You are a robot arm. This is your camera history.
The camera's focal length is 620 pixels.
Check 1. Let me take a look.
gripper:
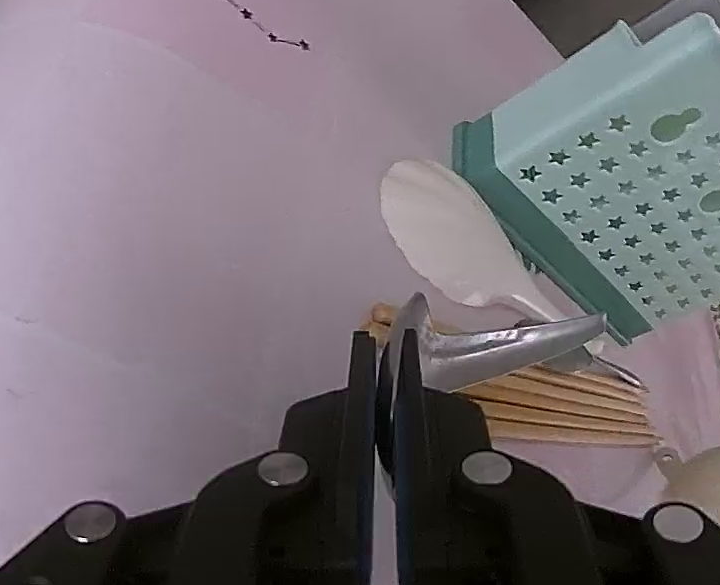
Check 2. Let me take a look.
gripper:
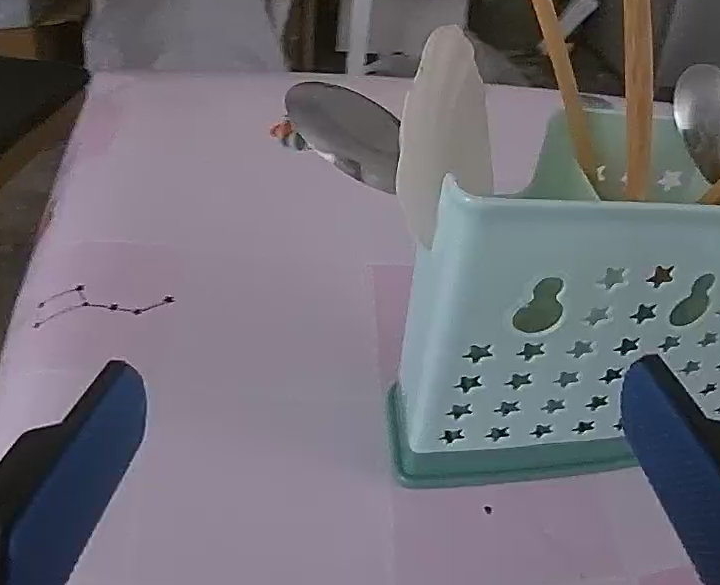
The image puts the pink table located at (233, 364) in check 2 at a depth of 29 centimeters.
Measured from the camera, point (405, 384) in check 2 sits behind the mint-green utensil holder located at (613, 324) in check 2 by 6 centimeters.
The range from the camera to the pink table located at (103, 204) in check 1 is 14 centimeters.
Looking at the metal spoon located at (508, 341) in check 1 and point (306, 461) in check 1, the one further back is the metal spoon located at (508, 341) in check 1.
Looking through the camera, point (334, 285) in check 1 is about 20 centimeters away.
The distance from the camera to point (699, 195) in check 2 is 25 centimeters.
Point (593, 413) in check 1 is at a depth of 29 centimeters.
